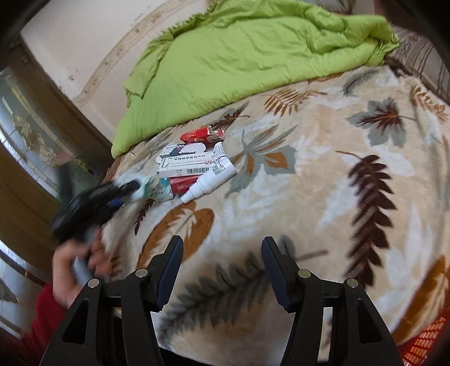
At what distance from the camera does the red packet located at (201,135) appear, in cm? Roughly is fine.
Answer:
32
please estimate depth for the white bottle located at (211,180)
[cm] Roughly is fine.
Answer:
26
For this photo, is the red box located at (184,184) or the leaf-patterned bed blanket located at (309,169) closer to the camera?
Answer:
leaf-patterned bed blanket
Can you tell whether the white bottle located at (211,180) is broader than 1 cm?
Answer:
yes
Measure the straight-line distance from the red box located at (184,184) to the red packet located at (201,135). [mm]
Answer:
107
